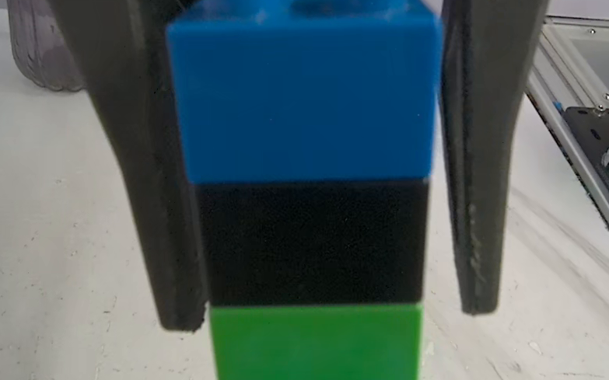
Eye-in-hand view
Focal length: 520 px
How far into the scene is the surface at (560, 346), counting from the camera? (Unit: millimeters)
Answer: 362 millimeters
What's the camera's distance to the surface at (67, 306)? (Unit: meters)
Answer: 0.354 meters
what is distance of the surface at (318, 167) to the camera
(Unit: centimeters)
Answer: 6.8 centimeters
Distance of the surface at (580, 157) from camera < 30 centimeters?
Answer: no
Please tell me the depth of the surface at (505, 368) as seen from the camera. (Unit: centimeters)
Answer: 34.6 centimeters
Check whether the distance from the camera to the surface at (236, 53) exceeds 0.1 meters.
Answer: no
